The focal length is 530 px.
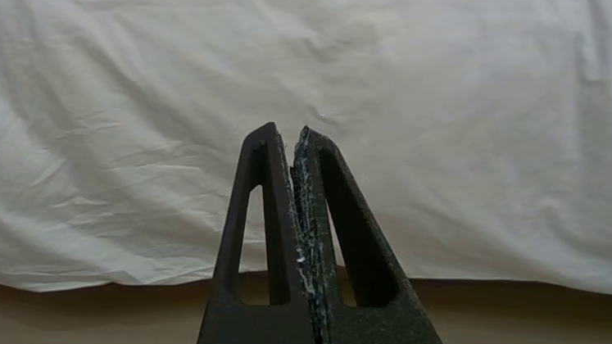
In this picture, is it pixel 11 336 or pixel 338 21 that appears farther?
pixel 11 336

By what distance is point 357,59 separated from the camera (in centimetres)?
56.7

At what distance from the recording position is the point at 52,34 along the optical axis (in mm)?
539

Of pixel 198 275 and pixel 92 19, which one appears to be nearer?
pixel 92 19

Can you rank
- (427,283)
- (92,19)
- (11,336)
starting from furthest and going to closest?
(427,283) > (11,336) > (92,19)

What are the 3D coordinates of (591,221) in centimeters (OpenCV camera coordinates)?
(32.9, 5.7, 64.7)

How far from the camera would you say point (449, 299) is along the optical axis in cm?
91.0

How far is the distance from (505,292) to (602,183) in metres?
0.357

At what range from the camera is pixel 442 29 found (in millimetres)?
568

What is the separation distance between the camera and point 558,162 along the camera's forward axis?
0.621 m

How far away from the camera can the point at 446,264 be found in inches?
26.83

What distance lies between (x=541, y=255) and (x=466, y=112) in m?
0.212

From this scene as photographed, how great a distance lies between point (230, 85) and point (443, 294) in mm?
558

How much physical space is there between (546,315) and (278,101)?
61.1 cm

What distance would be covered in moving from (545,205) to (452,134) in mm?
149

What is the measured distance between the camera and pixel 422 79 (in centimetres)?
57.3

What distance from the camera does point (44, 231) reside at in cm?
61.1

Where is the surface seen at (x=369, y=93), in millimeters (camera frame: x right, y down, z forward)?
(66, -84, 577)

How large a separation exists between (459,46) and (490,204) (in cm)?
18.6

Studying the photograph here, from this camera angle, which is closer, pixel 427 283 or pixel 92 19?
pixel 92 19

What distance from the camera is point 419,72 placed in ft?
1.875

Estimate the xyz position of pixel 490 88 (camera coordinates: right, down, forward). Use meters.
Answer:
(0.193, -0.089, 0.580)

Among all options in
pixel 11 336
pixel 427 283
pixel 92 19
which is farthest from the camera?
pixel 427 283
